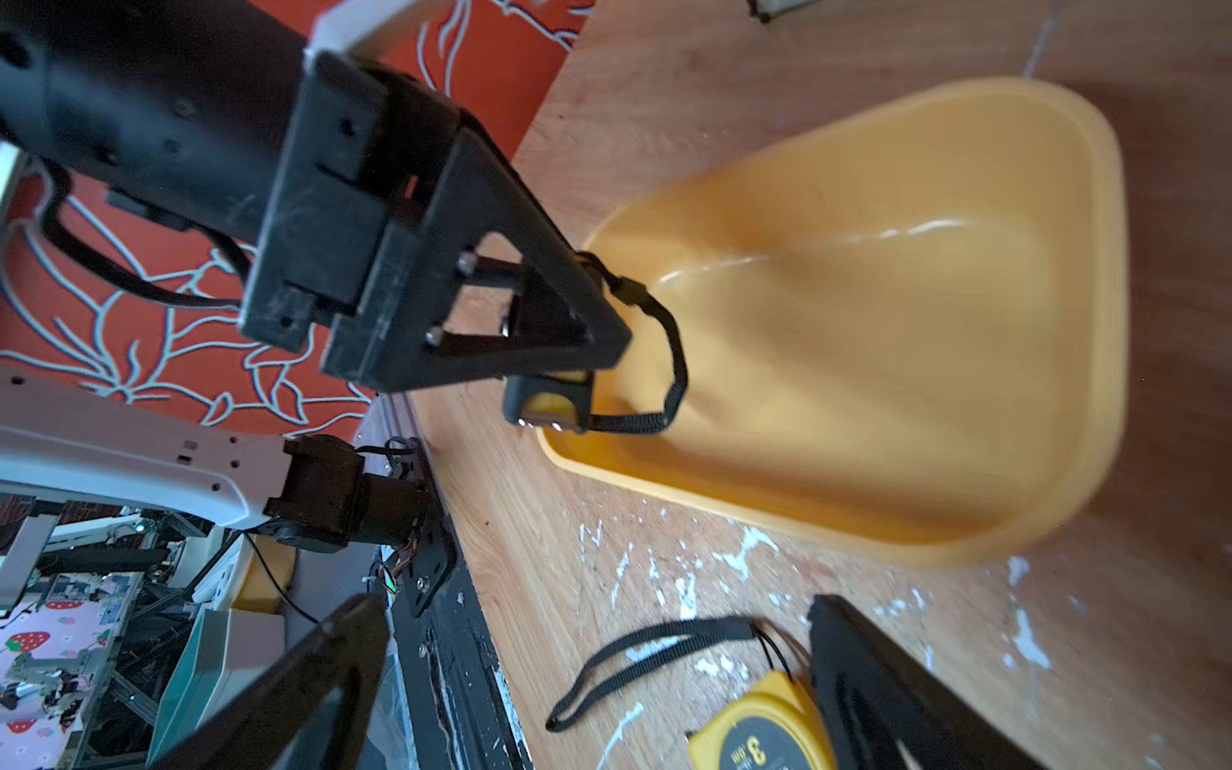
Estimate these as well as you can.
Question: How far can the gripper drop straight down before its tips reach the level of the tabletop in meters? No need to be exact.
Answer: 0.14

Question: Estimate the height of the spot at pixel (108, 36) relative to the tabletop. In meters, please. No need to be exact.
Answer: 0.26

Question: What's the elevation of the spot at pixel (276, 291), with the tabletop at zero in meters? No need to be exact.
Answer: 0.22

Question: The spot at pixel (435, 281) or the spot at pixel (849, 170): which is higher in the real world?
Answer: spot at pixel (435, 281)

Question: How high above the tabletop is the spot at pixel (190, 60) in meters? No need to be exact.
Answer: 0.25

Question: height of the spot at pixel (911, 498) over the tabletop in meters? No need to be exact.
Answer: 0.00

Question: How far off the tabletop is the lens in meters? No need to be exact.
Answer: 0.22

